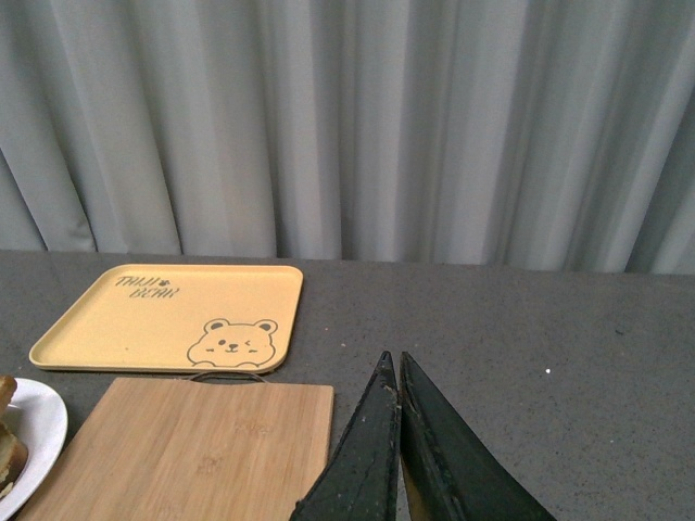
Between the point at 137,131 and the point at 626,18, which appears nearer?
the point at 626,18

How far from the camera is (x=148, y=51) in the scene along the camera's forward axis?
0.58 m

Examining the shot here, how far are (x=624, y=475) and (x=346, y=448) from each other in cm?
41.9

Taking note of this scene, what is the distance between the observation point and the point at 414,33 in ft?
1.80

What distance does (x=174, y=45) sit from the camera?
0.56 meters

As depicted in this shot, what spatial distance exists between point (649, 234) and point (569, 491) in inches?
19.26

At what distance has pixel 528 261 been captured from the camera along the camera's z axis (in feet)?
2.35

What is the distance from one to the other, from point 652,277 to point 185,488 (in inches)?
27.31

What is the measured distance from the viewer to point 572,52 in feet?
1.83

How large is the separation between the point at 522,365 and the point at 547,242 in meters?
0.26

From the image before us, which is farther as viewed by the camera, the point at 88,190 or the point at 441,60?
the point at 88,190

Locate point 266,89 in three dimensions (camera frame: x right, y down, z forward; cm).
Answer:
(-11.6, -25.1, 61.2)

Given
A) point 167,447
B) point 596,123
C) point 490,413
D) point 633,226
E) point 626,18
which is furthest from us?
point 633,226

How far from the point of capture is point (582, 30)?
1.775 feet

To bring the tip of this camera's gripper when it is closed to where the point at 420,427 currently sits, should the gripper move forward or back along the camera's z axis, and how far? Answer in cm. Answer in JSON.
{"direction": "back", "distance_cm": 2.6}

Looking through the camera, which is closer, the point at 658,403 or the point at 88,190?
the point at 658,403

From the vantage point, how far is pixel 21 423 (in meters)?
0.41

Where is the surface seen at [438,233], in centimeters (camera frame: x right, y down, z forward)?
(14.9, -5.3, 71.9)

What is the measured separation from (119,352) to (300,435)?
268 millimetres

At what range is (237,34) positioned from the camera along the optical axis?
552mm

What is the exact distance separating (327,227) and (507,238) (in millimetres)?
298

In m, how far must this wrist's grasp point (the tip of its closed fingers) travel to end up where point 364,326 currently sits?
0.46

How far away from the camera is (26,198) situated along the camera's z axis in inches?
26.58

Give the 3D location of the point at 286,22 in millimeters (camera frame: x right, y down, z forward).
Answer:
(-79, -310, 546)

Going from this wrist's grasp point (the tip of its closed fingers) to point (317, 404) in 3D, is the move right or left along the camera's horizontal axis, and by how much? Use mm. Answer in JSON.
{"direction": "left", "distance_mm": 38}

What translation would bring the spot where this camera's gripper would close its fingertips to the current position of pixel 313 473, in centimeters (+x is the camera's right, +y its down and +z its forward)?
(-3.7, 15.1, 25.9)

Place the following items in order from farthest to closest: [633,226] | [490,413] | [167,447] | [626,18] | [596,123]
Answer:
[633,226], [596,123], [626,18], [490,413], [167,447]
